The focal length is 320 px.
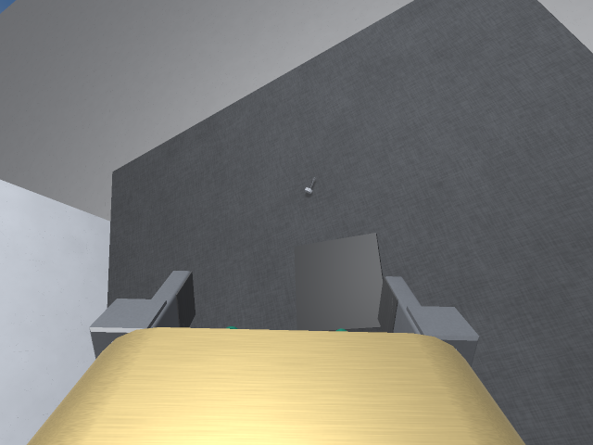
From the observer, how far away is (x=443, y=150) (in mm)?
346

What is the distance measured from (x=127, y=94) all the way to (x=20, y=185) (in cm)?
97.5

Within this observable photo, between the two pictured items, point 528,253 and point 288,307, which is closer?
point 528,253

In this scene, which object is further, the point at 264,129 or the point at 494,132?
the point at 264,129

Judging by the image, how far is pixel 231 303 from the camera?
387mm

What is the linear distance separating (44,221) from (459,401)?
0.736 m

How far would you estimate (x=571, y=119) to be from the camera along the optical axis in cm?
30.5

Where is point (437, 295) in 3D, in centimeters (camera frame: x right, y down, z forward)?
(13.4, 6.9, 30.0)

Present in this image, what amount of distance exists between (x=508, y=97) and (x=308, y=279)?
0.950ft

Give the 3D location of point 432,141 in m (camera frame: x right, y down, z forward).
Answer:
(0.152, -0.091, 0.355)

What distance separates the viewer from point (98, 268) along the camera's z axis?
0.663 metres

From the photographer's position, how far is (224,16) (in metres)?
1.819

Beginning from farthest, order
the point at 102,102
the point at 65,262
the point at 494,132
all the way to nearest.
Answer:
the point at 102,102 → the point at 65,262 → the point at 494,132

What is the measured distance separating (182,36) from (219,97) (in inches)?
26.91

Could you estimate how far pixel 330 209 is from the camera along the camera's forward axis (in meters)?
0.377

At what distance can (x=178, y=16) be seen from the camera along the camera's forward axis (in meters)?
2.037

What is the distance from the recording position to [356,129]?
401 mm
